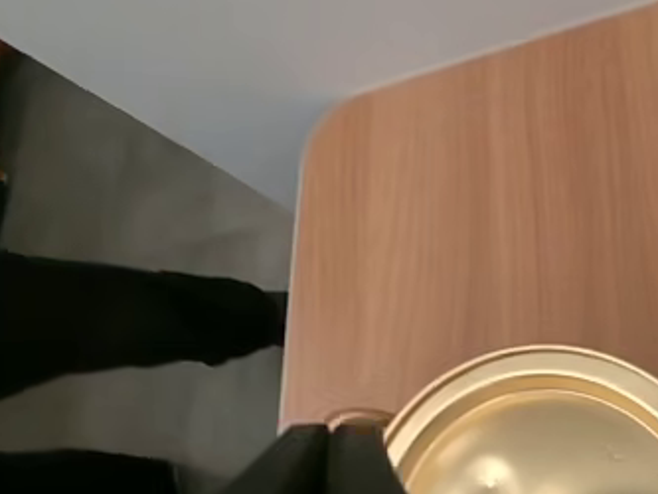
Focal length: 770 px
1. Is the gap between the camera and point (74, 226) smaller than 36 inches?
no
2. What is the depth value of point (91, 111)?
83.6 inches
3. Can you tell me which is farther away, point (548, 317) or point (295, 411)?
point (295, 411)
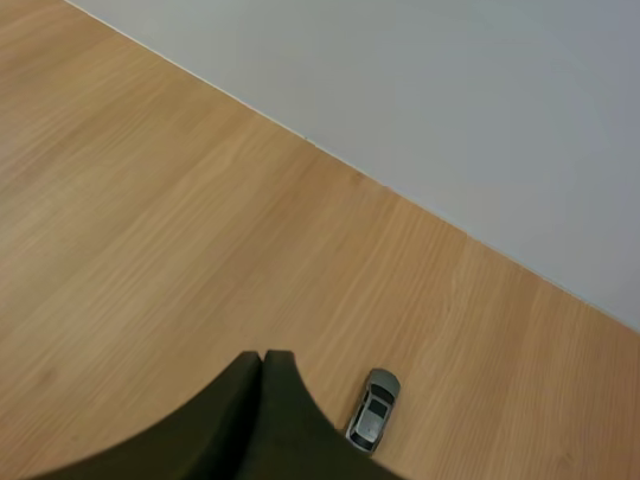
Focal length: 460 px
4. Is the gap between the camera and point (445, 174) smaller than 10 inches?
no
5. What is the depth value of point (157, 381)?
13.1 inches
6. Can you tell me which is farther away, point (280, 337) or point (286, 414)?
point (280, 337)
